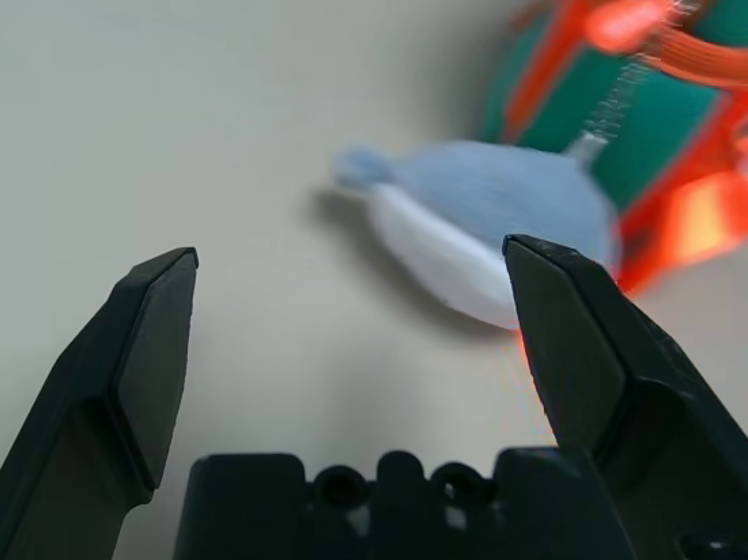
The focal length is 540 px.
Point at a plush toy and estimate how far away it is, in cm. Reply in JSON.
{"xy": [444, 204], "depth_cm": 18.7}
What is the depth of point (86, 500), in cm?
7.5
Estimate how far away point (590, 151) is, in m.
0.210
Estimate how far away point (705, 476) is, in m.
0.067
